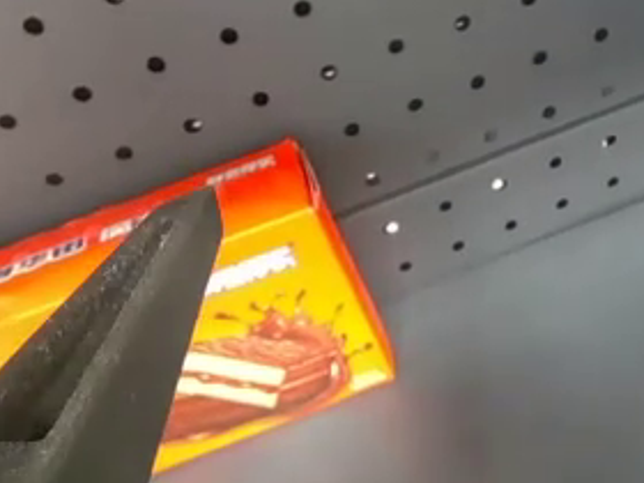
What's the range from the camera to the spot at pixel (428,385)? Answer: About 30.3 cm from the camera.
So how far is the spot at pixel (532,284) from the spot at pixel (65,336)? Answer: Approximately 25.6 cm.
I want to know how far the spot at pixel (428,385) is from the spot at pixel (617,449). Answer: Roughly 7.9 cm in a straight line.
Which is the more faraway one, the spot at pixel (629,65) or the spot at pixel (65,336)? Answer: Farther: the spot at pixel (629,65)
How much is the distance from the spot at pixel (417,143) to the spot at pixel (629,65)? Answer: approx 8.8 cm
